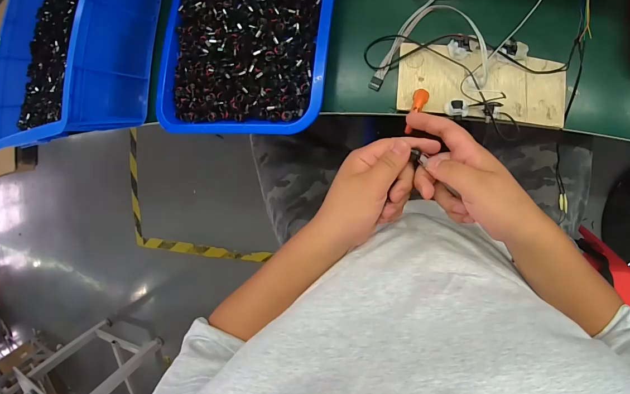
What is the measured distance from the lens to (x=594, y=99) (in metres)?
0.309

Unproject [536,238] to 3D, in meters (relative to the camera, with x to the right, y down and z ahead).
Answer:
(0.206, 0.039, 0.272)

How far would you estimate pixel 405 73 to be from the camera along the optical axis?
0.358 metres

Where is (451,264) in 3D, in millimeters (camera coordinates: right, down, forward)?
(127, 63, 299)

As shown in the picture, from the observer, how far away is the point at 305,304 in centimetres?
30.1

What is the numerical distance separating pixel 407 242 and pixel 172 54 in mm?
392

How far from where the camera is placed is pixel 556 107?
0.313 m

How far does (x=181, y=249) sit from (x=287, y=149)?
101.3 cm

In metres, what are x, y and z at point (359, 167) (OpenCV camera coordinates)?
(0.044, -0.029, 0.343)

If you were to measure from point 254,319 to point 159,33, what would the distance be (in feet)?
1.371

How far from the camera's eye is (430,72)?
35.1 cm

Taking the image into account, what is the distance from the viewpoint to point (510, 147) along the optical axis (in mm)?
457

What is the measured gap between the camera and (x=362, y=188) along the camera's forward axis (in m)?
0.337

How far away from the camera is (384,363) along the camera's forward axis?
215 mm

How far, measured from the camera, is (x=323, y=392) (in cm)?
20.5

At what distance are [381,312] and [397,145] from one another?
0.162 m

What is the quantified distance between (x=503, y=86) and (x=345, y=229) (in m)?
0.239

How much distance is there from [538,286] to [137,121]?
581 millimetres
